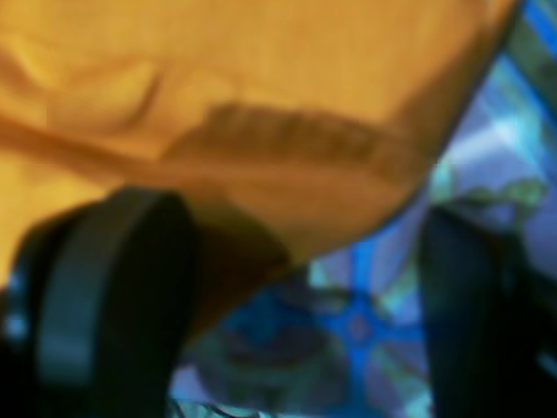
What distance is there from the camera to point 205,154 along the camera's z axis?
118 millimetres

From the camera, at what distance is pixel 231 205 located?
0.118 meters

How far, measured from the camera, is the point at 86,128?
123 millimetres

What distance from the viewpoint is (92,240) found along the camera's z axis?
0.085 meters

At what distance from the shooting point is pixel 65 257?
8.3 cm

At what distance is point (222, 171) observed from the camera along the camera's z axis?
118 millimetres

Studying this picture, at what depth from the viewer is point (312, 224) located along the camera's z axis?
115 mm

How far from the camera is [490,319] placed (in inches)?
3.34

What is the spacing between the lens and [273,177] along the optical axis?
0.379 feet
